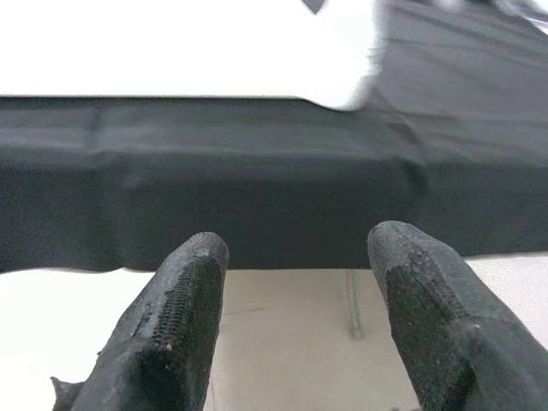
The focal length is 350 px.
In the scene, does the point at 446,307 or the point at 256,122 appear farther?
the point at 256,122

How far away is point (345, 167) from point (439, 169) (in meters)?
0.083

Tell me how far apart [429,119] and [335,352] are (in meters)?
0.675

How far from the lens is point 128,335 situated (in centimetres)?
6.1

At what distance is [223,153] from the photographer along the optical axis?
0.255 m

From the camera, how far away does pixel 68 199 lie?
10.08 inches

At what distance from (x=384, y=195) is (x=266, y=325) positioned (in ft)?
2.101

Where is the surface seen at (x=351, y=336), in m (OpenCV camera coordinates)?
(0.178, 0.332, 0.863)

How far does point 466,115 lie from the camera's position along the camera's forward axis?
0.347 metres

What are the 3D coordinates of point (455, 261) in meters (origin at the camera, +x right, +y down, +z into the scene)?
(0.036, 0.012, 0.071)

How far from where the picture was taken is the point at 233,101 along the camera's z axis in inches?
11.39

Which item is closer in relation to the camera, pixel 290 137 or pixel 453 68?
pixel 290 137

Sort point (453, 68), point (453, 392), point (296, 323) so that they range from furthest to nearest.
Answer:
point (296, 323)
point (453, 68)
point (453, 392)

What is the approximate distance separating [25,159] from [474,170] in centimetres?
34.5

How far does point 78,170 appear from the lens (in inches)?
9.58

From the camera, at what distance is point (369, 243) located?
9.8cm

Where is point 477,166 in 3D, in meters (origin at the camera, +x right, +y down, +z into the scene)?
(0.169, -0.030, 0.299)

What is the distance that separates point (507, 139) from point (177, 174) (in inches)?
11.63

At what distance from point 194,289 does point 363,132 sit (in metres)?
0.254

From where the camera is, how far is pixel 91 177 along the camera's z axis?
0.248 metres

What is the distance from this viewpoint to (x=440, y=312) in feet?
0.206

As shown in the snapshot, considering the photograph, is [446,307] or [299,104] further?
[299,104]

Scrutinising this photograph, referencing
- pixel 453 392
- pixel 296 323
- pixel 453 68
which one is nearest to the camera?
pixel 453 392
